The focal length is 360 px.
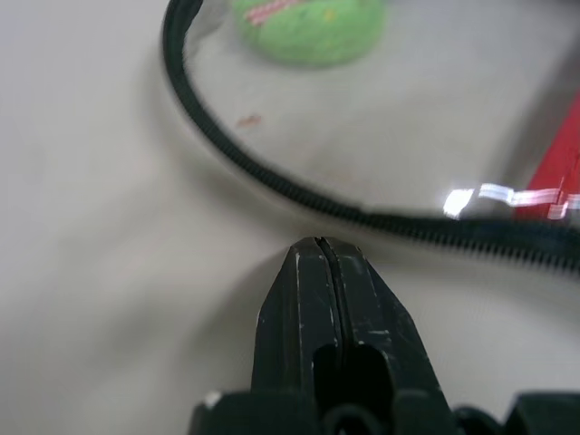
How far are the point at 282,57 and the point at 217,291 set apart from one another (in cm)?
8.9

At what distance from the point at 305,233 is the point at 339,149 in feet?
0.10

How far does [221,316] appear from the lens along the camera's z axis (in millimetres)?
96

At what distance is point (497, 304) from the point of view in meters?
0.09

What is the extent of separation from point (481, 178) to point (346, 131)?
42mm

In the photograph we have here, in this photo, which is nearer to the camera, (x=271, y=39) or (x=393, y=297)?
(x=393, y=297)

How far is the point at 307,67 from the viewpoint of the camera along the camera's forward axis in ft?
0.44

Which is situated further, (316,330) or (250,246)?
(250,246)

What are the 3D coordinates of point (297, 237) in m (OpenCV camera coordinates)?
(0.002, 0.006, 0.102)

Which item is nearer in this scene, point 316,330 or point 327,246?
point 316,330

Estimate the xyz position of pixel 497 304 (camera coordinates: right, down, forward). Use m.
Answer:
(0.051, 0.021, 0.088)

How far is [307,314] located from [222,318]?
4.1cm

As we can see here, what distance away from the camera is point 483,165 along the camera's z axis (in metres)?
0.10

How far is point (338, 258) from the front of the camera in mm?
75

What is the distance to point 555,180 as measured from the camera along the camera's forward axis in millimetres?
97

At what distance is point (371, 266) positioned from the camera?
75 millimetres

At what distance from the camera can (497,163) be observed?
0.10m

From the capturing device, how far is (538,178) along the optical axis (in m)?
0.10

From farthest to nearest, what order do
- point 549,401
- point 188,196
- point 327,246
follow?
point 188,196, point 327,246, point 549,401

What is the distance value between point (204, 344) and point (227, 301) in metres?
0.01

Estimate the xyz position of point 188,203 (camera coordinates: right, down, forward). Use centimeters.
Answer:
(-3.2, -0.5, 11.3)

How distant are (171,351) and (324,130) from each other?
0.08 meters

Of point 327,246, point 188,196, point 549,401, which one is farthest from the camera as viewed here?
point 188,196
